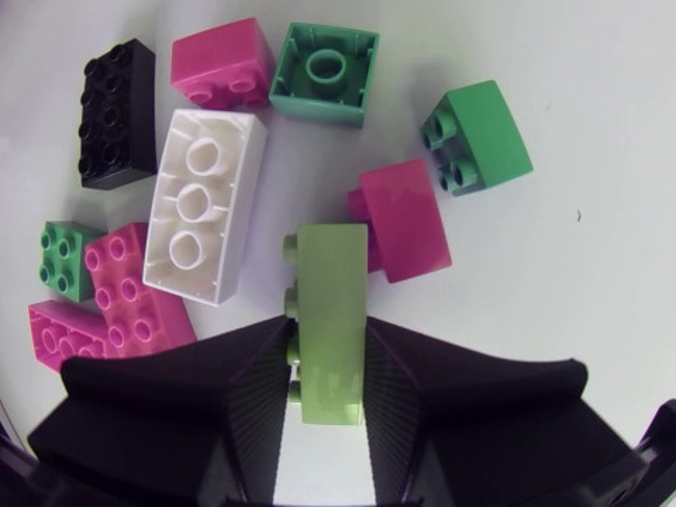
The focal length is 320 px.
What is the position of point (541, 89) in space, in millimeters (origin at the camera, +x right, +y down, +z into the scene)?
(92, -71, 108)

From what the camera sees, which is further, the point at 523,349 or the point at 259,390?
the point at 523,349

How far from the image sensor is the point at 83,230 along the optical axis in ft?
0.36

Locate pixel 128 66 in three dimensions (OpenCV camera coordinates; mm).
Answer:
(-87, -77, 95)

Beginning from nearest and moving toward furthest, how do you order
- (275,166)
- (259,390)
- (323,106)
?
1. (259,390)
2. (323,106)
3. (275,166)

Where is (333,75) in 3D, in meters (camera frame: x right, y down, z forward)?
(-0.001, -0.062, 0.100)

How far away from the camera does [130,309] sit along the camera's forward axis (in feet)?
0.34

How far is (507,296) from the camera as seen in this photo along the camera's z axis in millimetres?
117

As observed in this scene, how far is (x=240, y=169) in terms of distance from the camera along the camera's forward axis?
0.09 metres

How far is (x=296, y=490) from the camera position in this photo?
0.13 m

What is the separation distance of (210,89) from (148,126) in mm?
43

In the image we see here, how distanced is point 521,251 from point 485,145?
0.179ft

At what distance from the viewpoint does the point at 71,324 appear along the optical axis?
10.4cm

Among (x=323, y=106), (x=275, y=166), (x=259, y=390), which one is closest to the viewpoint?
(x=259, y=390)

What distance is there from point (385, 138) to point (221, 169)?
6.0cm

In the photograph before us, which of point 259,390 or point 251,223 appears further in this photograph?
point 251,223

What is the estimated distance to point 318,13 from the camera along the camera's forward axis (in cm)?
10.9

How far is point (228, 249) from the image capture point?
0.10 meters

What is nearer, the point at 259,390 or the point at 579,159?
the point at 259,390

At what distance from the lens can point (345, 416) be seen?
0.351 feet

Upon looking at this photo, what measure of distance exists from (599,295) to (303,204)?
0.470 feet

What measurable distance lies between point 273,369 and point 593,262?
0.14m

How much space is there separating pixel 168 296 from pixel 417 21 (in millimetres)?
154
